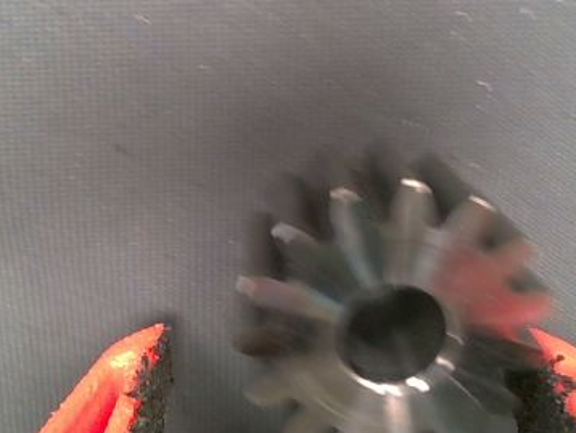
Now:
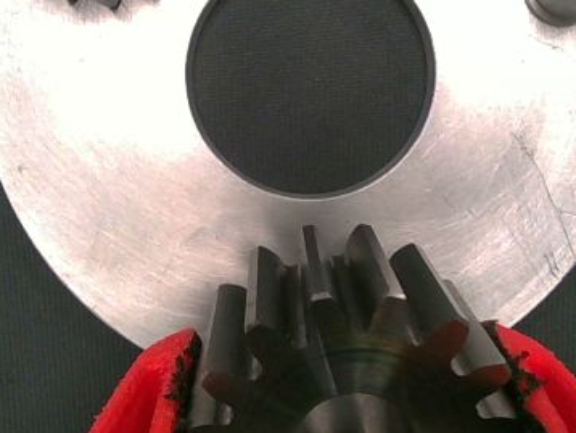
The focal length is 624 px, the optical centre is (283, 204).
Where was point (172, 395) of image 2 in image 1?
on the gripper
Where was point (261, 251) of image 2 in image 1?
on the gripper
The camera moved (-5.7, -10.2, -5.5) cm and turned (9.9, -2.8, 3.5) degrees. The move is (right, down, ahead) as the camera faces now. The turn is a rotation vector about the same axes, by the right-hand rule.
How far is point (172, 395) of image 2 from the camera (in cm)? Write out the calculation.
Match in image 1: it moves with the camera, so can't triangulate
Estimated depth ~ 7.6 cm
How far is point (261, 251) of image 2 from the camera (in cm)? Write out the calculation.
Match in image 1: it moves with the camera, so can't triangulate
Estimated depth ~ 9.9 cm
